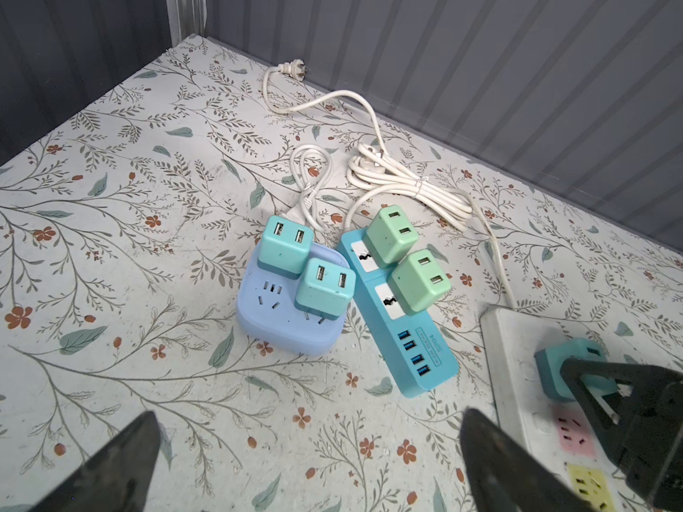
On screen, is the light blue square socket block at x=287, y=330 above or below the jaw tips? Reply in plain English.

In the image, the light blue square socket block at x=287, y=330 is above the jaw tips.

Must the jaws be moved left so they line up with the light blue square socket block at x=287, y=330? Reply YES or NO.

YES

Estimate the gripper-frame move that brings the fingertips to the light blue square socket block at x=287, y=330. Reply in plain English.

In the gripper frame, the offset from the fingertips to the light blue square socket block at x=287, y=330 is 1.5 cm left, 7.9 cm down and 13.9 cm forward.

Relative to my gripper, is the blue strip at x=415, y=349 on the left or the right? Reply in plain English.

In this image, the blue strip at x=415, y=349 sits on the gripper's right.

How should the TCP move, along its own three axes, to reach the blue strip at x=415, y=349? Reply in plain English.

The TCP reaches the blue strip at x=415, y=349 after a tool-frame translation of 9.7 cm right, 10.5 cm down and 14.5 cm forward.

